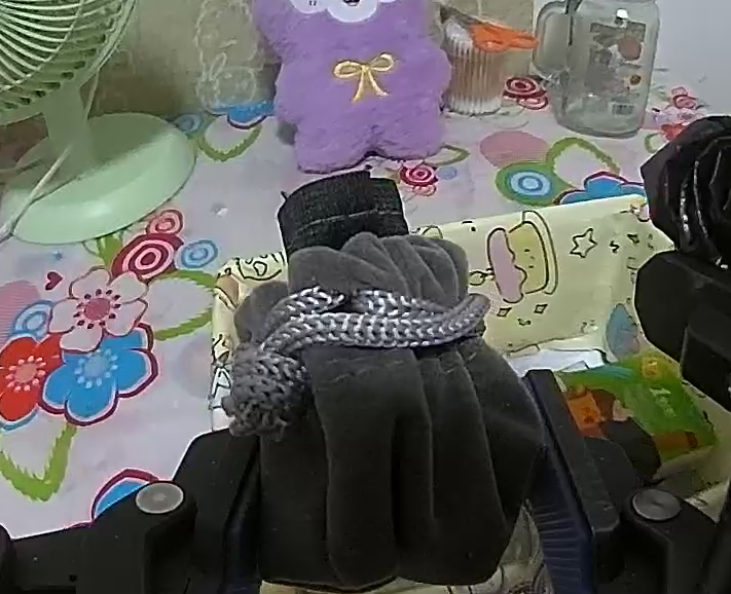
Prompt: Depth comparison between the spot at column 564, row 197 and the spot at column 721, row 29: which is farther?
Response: the spot at column 721, row 29

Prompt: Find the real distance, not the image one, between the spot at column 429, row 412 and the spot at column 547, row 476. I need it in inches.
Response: approximately 0.9 inches

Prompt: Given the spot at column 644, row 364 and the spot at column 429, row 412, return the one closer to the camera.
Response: the spot at column 429, row 412

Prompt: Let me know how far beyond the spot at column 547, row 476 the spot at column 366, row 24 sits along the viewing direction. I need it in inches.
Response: approximately 13.6 inches

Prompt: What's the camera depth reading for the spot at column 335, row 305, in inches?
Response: approximately 3.4 inches

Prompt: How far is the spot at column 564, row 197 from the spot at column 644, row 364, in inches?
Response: approximately 8.5 inches

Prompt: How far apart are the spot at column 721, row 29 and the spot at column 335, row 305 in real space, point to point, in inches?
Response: approximately 27.6 inches

